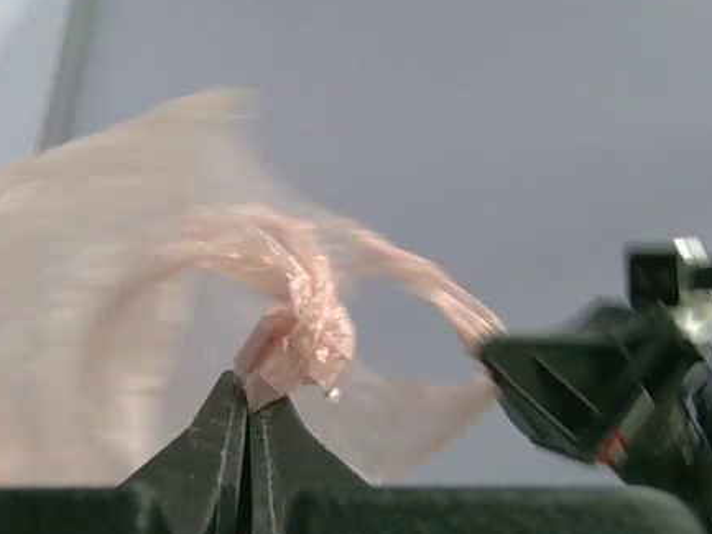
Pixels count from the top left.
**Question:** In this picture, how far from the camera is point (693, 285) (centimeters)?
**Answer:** 44.4cm

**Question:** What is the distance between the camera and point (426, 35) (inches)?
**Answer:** 32.7in

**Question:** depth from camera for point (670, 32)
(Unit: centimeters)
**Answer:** 78.0cm

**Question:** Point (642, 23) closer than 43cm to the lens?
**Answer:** no

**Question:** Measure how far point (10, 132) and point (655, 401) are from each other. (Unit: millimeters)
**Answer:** 806mm

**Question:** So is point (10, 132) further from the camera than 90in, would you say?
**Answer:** no

